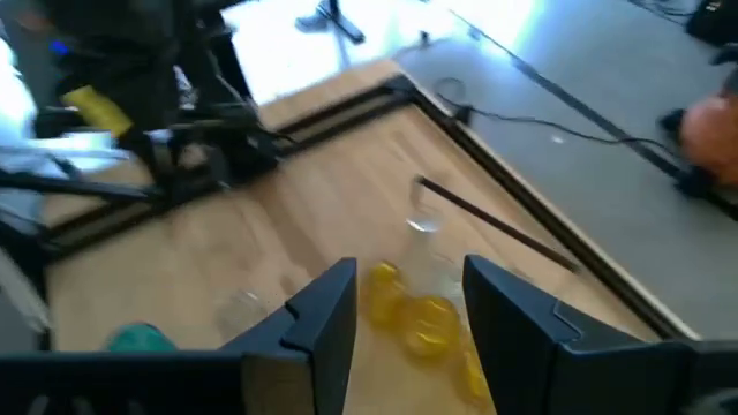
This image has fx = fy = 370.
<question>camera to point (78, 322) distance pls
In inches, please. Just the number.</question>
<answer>21.8</answer>
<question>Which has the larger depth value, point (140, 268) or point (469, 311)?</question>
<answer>point (140, 268)</answer>
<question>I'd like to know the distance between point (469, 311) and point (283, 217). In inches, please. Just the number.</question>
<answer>22.8</answer>
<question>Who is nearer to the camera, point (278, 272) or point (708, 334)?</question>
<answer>point (278, 272)</answer>
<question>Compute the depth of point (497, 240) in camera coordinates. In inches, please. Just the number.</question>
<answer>23.7</answer>
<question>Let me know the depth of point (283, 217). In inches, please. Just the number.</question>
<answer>25.4</answer>
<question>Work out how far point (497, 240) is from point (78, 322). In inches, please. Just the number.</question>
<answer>25.7</answer>
